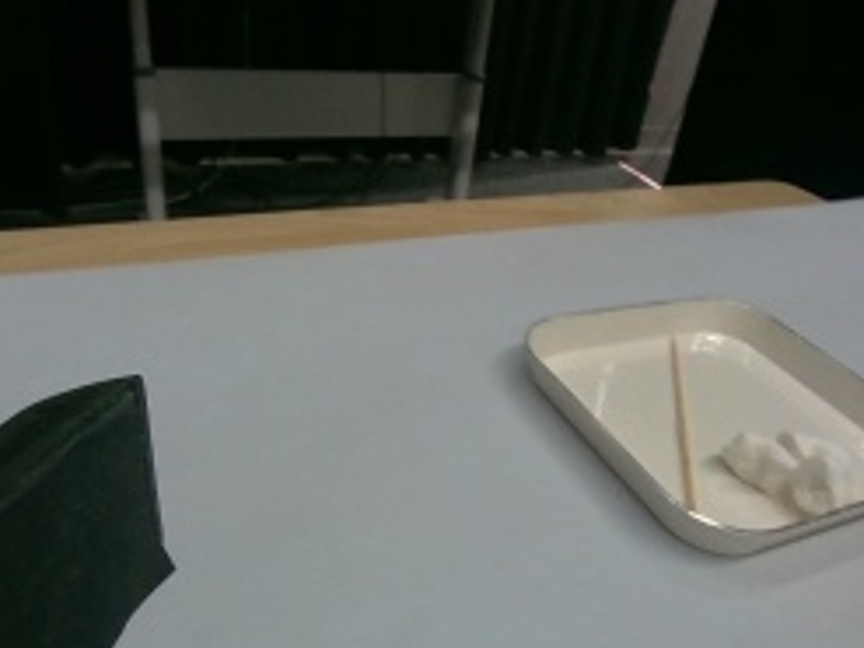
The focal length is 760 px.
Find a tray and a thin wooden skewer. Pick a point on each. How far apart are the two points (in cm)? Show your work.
Tray: pixel (767, 387), depth ≈ 37.5 cm
Thin wooden skewer: pixel (680, 376), depth ≈ 36.9 cm
Difference in the image plane ≈ 4.5 cm
Depth difference = 37.5 − 36.9 = 0.6 cm
Distance = √(difference in the image plane² + depth difference²) = √(4.5² + 0.6²) = 4.5 cm
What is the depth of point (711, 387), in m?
0.369
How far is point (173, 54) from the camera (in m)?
1.745
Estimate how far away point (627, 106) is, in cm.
253.1
